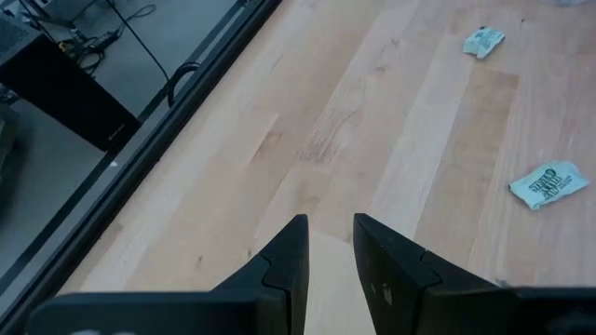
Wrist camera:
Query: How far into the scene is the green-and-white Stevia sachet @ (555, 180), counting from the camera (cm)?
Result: 27.0 centimeters.
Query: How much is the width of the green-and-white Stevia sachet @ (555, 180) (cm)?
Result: I'd put it at 3.3 centimeters.
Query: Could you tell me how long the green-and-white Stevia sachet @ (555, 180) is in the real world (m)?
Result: It's about 0.062 meters long.
